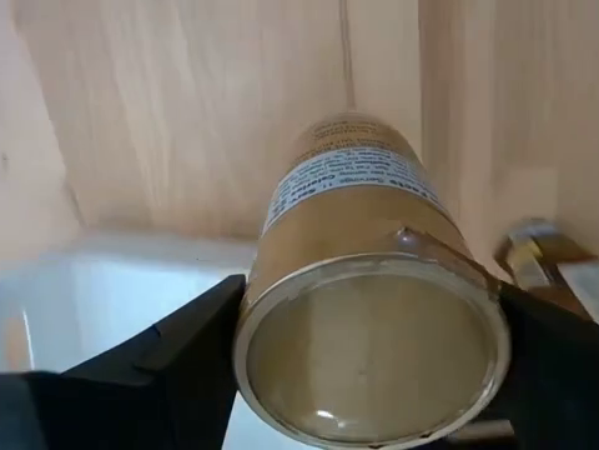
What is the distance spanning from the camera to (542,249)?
24.8 cm

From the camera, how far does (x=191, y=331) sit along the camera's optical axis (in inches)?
2.90

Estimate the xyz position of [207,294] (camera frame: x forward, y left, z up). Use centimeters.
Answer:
(9.4, 2.1, -1.6)

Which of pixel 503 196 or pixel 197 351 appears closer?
pixel 197 351

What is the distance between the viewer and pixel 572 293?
219mm

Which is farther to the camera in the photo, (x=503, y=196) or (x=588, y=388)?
(x=503, y=196)

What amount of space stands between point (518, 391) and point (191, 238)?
22.2cm

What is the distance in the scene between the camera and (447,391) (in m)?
0.086

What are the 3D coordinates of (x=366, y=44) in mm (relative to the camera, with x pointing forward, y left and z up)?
(242, -40, 109)

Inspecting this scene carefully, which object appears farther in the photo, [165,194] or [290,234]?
[165,194]

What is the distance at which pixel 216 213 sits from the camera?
27.8cm

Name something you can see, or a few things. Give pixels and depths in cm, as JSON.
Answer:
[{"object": "tan spice jar", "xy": [370, 300], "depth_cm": 8.0}, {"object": "white tray", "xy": [106, 294], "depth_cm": 29.7}]

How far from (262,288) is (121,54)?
225mm

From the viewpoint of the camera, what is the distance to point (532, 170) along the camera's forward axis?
0.865ft

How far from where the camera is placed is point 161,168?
10.59 inches

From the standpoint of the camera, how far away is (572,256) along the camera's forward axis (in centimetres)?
24.0

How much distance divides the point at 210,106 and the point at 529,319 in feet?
0.741

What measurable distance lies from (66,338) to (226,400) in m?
0.262
